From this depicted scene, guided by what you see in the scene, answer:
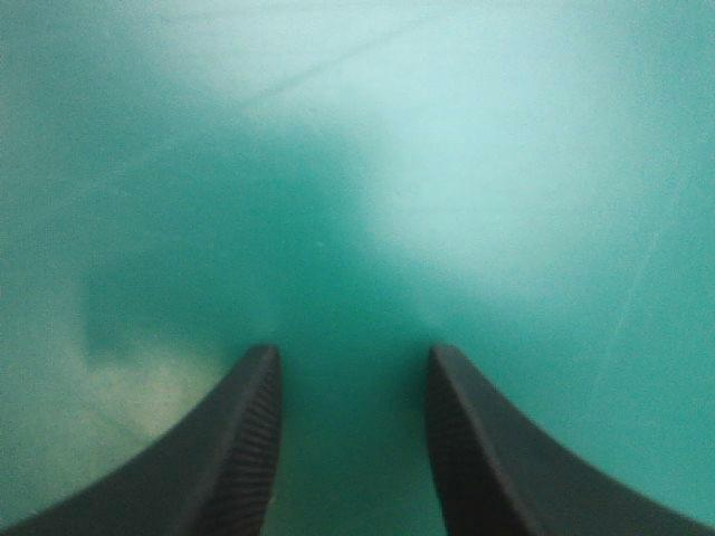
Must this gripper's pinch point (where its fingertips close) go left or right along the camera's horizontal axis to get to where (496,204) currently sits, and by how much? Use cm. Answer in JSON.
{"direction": "right", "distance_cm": 2.7}

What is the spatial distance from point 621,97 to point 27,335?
0.413 feet

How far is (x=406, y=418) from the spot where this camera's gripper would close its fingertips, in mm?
13

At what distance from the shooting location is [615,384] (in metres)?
0.123

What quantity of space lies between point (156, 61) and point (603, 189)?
0.091 m

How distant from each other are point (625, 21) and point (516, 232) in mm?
45

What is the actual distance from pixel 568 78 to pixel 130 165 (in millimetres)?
86

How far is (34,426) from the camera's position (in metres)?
0.118

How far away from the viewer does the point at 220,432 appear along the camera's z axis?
0.082 m

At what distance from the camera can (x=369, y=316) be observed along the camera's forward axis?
0.116 meters

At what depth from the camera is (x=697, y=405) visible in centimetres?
12.5

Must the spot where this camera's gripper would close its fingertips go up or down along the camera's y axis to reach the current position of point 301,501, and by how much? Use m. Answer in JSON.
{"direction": "down", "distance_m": 0.027}

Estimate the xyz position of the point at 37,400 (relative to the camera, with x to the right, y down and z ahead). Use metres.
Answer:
(-0.064, 0.033, 0.114)

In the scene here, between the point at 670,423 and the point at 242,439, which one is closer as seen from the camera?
the point at 242,439

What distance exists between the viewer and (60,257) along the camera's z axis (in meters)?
0.112

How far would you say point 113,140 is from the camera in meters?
0.106

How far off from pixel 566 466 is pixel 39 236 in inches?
3.99

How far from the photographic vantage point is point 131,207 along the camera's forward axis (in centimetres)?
10.9

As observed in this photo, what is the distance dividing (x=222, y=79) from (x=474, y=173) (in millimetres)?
52

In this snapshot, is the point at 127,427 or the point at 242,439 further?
the point at 127,427

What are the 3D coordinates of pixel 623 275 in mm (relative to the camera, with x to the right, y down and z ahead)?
(57, 7, 117)

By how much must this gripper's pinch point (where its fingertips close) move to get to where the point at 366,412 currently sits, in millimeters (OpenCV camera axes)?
(1, 6, 0)

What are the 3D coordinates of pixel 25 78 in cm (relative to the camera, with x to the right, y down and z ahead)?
(-6.1, -3.0, 10.4)

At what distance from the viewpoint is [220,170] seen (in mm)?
108
